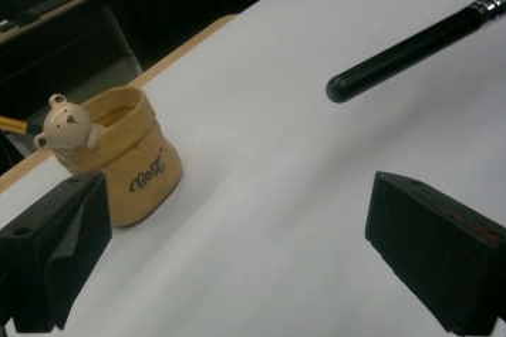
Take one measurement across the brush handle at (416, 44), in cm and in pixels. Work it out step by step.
True size ≈ 1.1 cm
Endpoints: (412, 36), (424, 59)
Apparent size = √((424 - 412)² + (59 - 36)²) = 26 px
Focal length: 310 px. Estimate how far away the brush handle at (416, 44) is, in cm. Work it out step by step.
Depth = focal length × true size / apparent size = 310 × 1.1 / 26 = 13.1 cm
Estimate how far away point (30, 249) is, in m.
0.061
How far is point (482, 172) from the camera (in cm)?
17.7
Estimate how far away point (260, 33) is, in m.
0.450
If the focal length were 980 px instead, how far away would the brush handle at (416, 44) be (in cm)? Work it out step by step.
Depth = focal length × true size / apparent size = 980 × 1.1 / 26 = 41.5 cm
